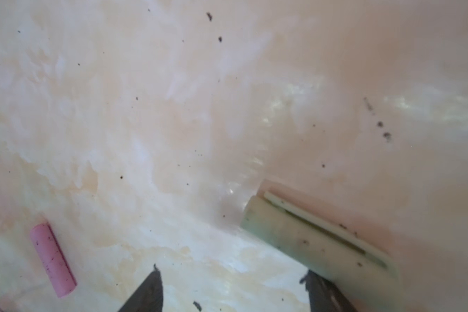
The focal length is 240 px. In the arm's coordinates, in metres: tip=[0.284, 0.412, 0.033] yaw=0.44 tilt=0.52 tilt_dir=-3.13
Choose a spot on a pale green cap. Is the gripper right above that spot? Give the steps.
Pale green cap: at (314, 239)
Going straight down, the gripper lands at: (249, 255)
Gap right in the image ≈ 0.028 m
Gap up in the image ≈ 0.021 m
Image right, in the arm's axes = (cos(yaw), sin(yaw)) = (cos(0.44), sin(0.44)) = (0.905, 0.426)
Image up, in the arm's axes = (-sin(yaw), cos(yaw)) = (-0.426, 0.905)
Move = gap right * image right + gap up * image up = 0.028 * (0.905, 0.426) + 0.021 * (-0.426, 0.905) = (0.016, 0.031) m
New position = tip + move = (0.284, 0.412) + (0.016, 0.031) = (0.300, 0.443) m
Length of the move = sqrt(0.016^2 + 0.031^2) = 0.035 m
Lined up (within 0.02 m)? 0.035 >= 0.02, so no
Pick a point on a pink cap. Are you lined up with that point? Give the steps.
Pink cap: at (52, 263)
Going straight down, the gripper lands at: (249, 255)
Gap right in the image ≈ -0.167 m
Gap up in the image ≈ -0.059 m
Image right, in the arm's axes = (cos(yaw), sin(yaw)) = (cos(0.44), sin(0.44)) = (0.905, 0.426)
Image up, in the arm's axes = (-sin(yaw), cos(yaw)) = (-0.426, 0.905)
Move = gap right * image right + gap up * image up = -0.167 * (0.905, 0.426) + (-0.059) * (-0.426, 0.905) = (-0.126, -0.125) m
New position = tip + move = (0.284, 0.412) + (-0.126, -0.125) = (0.158, 0.287) m
Length of the move = sqrt((-0.126)^2 + (-0.125)^2) = 0.177 m
Lined up (within 0.02 m)? 0.177 >= 0.02, so no
